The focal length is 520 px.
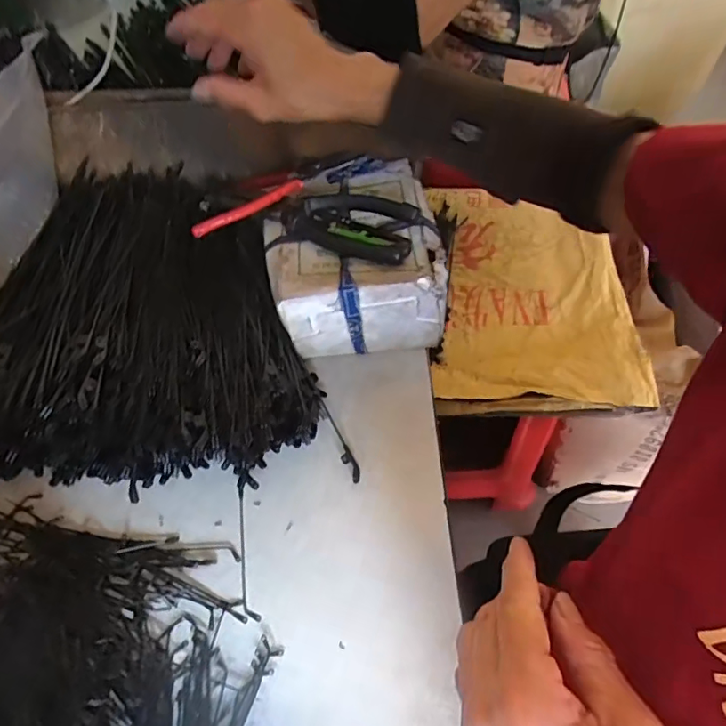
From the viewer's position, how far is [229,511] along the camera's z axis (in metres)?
0.36

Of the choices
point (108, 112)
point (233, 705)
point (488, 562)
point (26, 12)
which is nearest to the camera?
point (233, 705)

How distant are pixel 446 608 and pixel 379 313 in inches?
8.02

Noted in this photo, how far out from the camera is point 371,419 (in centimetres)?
39.5

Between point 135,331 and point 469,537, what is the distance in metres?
0.86

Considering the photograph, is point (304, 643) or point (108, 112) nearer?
point (304, 643)

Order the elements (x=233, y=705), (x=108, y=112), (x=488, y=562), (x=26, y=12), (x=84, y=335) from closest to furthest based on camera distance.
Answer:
(x=233, y=705) < (x=84, y=335) < (x=108, y=112) < (x=488, y=562) < (x=26, y=12)

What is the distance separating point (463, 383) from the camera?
2.115 ft

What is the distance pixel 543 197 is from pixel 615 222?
0.05 m

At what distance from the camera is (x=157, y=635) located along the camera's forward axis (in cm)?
31.8

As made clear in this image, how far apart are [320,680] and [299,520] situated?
0.10 meters

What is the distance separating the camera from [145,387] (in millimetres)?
350

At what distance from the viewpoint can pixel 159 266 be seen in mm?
388

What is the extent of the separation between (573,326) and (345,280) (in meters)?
0.43

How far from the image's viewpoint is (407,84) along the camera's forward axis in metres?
0.35

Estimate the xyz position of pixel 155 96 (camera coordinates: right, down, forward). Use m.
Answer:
(-0.170, -0.218, 0.424)

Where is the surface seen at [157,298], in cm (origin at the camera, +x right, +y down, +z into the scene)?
(-15.0, -4.7, 37.6)

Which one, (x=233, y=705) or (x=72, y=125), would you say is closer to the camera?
(x=233, y=705)

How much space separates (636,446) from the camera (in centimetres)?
82.7

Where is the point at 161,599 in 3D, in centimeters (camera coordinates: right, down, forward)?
(-12.8, 15.0, 32.8)

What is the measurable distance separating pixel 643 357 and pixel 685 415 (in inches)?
16.23

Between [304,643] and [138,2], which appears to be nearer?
[304,643]

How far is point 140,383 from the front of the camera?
350mm
